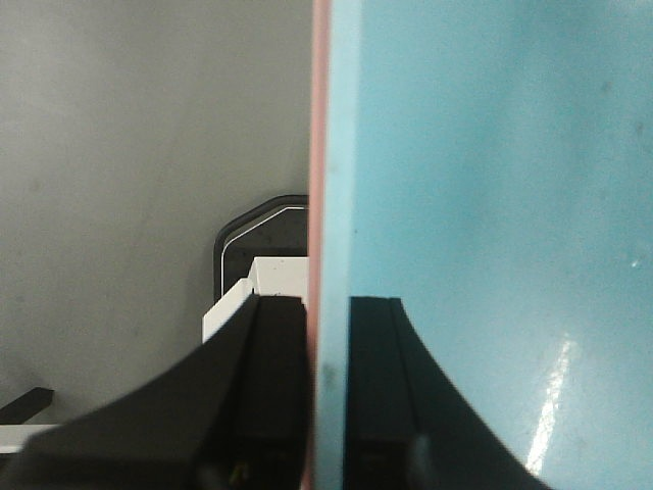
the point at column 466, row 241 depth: 18 centimeters
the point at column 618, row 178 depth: 18 centimeters
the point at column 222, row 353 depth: 9 centimeters
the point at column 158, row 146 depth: 98 centimeters
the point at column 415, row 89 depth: 17 centimeters
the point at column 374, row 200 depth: 18 centimeters
